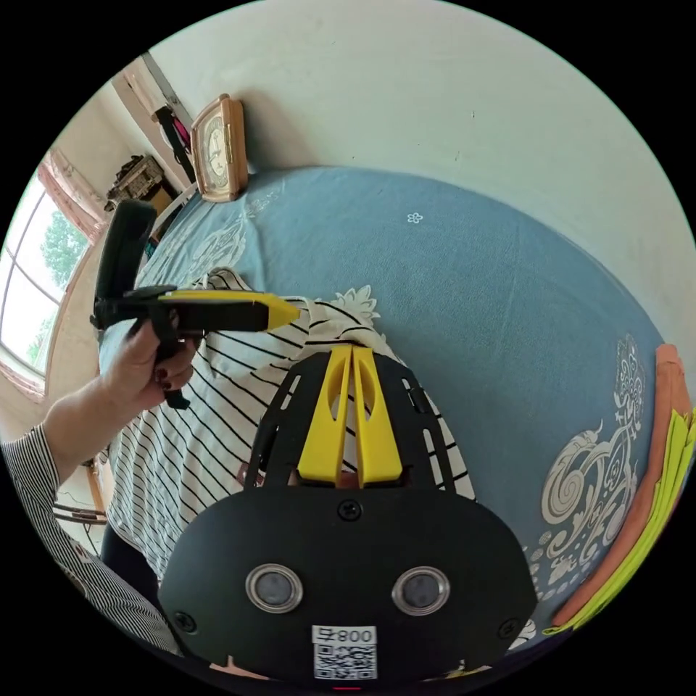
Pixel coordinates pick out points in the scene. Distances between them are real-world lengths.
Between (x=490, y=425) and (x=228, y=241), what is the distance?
527 mm

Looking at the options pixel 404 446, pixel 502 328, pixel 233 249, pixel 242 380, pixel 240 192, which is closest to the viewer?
pixel 404 446

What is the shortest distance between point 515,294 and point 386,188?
268mm

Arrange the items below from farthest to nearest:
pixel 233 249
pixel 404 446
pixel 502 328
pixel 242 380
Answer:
pixel 233 249 > pixel 242 380 > pixel 502 328 > pixel 404 446

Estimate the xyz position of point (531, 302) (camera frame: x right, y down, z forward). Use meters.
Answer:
(0.200, -0.058, 0.168)

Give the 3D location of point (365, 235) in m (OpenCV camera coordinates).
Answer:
(0.021, -0.160, 0.248)

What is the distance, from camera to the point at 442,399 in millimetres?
167

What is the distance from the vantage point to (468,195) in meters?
0.235

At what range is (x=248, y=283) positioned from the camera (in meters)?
0.277

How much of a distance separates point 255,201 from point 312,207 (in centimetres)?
21.3

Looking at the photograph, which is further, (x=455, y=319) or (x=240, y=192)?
(x=240, y=192)

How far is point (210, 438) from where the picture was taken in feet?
0.667

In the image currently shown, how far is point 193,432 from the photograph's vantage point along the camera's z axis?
0.694ft

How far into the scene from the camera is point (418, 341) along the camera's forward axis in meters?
0.188

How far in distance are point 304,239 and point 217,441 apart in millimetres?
301

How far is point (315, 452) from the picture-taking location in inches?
2.53

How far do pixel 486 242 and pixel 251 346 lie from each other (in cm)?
32.5

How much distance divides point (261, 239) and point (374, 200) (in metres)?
0.205

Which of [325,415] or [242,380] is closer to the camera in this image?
[325,415]

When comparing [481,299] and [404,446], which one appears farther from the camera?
[481,299]

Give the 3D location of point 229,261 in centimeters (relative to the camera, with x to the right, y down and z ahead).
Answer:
(-22.5, -17.3, 31.7)

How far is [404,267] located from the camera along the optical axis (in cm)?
21.8

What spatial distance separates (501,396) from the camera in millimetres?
153
